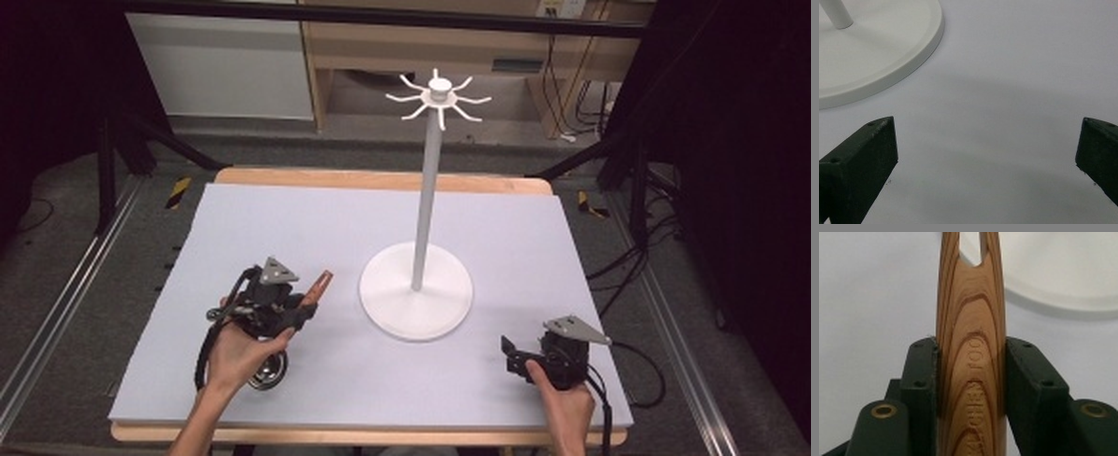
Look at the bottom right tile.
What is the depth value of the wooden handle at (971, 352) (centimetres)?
9.4
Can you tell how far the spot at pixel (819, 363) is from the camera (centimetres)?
18.3
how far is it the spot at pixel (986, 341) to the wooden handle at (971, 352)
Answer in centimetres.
0.6
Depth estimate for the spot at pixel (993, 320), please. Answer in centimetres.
9.7
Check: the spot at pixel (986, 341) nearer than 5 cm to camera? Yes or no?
No.
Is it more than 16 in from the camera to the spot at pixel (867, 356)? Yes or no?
No.
